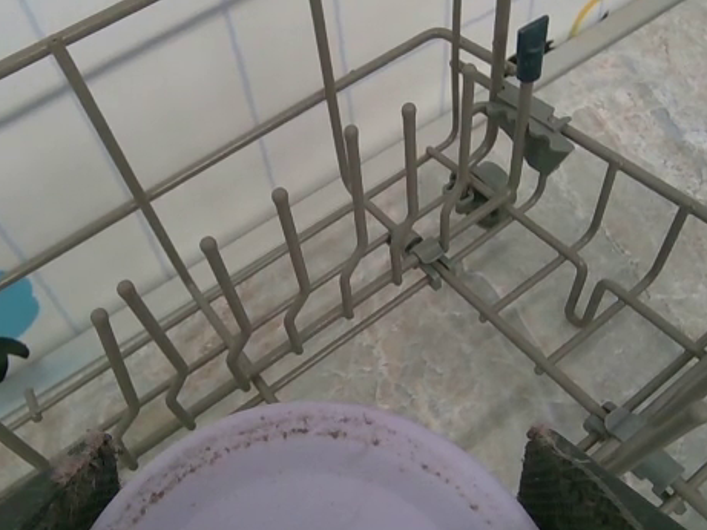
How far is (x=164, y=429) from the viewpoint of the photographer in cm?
25.6

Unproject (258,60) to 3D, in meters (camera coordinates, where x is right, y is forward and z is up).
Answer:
(-0.048, 0.299, 0.103)

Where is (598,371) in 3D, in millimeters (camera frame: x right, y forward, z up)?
(105, 264, -46)

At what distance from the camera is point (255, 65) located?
29.9 cm

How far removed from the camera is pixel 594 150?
9.03 inches

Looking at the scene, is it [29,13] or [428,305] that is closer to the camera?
[29,13]

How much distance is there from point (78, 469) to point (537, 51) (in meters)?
0.19

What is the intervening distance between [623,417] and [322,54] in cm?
16.8

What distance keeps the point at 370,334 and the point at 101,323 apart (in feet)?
0.48

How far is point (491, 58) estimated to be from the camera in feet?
0.79

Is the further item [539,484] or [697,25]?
[697,25]

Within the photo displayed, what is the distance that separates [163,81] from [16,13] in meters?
0.07

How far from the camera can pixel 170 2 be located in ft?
0.83

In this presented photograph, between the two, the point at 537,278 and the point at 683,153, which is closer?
the point at 537,278

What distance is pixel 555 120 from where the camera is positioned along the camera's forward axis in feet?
0.78

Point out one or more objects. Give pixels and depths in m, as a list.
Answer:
- smooth lilac cup (315, 510): 0.068 m

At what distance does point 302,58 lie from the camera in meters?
0.31

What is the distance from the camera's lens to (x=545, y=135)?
0.23 metres
